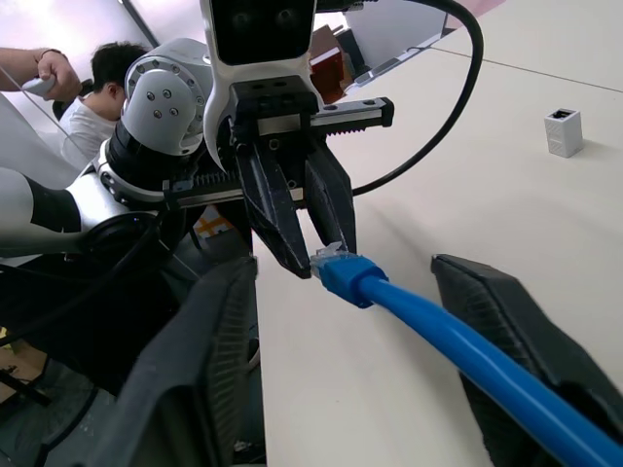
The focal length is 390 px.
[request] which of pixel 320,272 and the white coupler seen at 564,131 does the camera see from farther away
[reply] white coupler seen at 564,131
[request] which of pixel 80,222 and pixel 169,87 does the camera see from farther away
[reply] pixel 80,222
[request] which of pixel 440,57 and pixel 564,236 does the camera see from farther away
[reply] pixel 440,57
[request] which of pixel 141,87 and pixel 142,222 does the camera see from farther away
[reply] pixel 142,222
